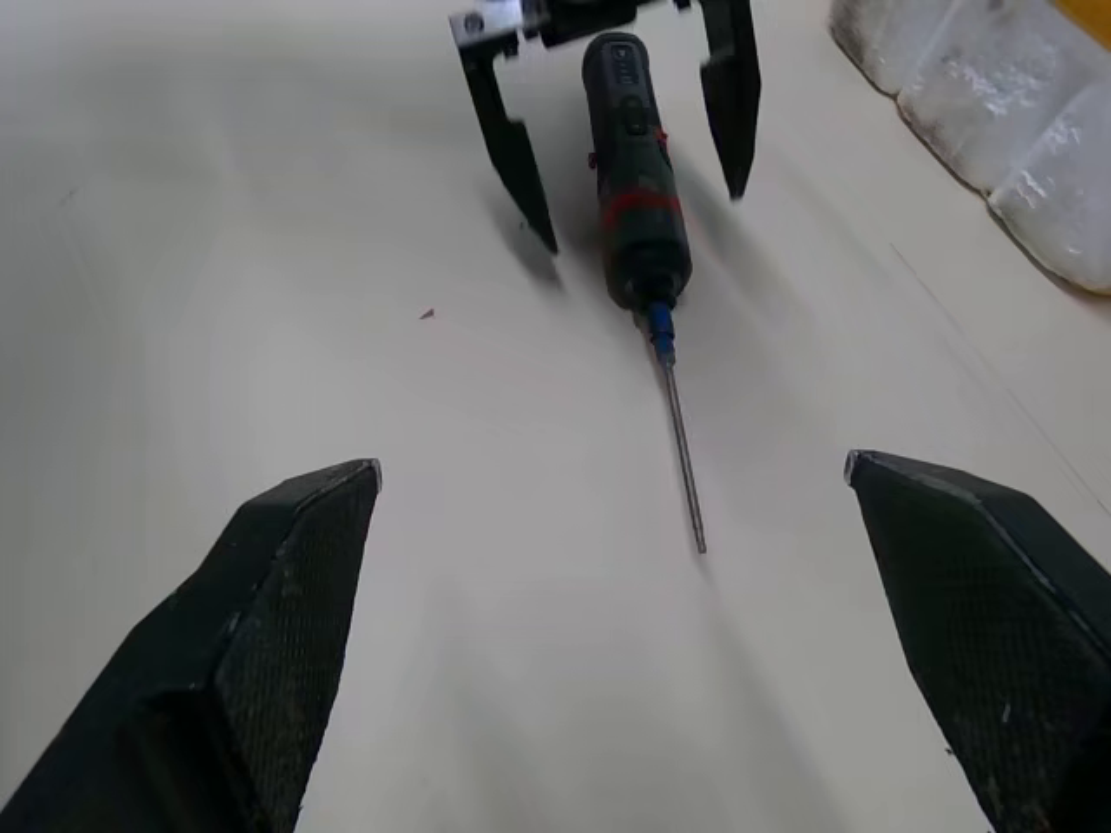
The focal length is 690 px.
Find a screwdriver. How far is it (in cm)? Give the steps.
Pixel: (646, 250)
Endpoints: (614, 299), (683, 290)
Apparent size = √((683 − 614)² + (299 − 290)²) = 70 px
True size ≈ 2.8 cm
Depth = focal length × true size / apparent size = 690 × 2.8 / 70 = 27.6 cm
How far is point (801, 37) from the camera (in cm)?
42.0
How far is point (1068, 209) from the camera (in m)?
0.32
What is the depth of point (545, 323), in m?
0.28
